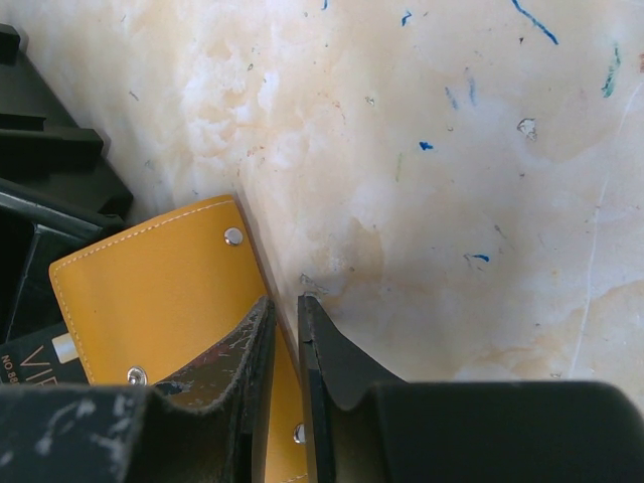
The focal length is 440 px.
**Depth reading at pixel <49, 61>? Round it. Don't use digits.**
twenty-two centimetres

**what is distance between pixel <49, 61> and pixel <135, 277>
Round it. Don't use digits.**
fourteen centimetres

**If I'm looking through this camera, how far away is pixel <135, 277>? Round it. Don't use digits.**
fifteen centimetres

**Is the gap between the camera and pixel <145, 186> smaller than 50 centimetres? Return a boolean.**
true

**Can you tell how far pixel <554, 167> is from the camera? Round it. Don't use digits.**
eleven centimetres

